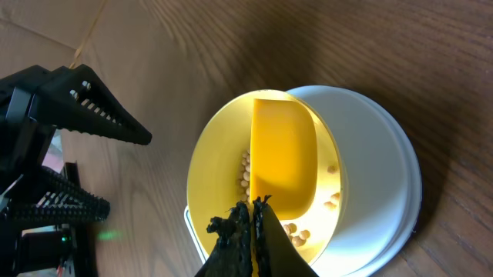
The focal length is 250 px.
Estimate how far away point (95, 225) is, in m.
0.457
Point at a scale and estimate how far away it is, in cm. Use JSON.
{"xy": [382, 185], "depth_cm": 15.0}
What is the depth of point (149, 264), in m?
0.334
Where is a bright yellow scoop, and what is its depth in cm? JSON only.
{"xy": [283, 158], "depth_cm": 11.5}
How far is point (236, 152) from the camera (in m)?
0.205
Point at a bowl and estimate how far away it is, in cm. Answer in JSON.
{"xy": [212, 188], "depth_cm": 19.8}
